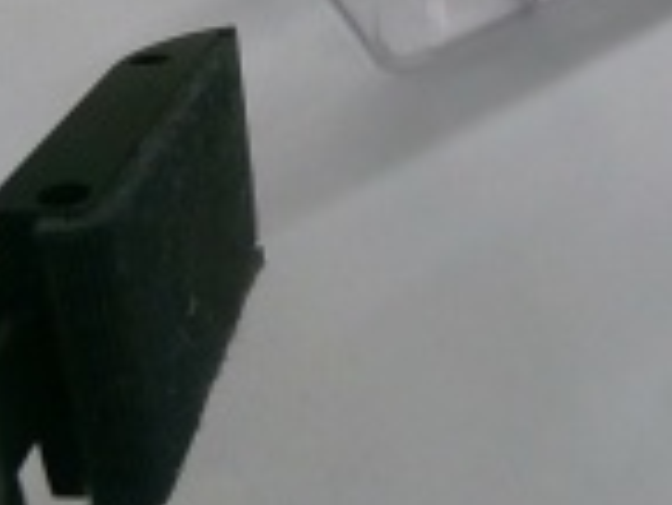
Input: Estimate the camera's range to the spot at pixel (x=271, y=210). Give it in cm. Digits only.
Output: 23.1
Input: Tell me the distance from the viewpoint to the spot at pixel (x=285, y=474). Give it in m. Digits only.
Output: 0.200
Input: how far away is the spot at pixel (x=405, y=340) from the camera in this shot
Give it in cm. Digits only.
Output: 21.2
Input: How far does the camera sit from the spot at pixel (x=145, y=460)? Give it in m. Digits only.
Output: 0.088
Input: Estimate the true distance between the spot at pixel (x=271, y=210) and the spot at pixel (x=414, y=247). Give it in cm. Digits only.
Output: 3.4
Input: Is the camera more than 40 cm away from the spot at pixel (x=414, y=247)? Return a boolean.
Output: False
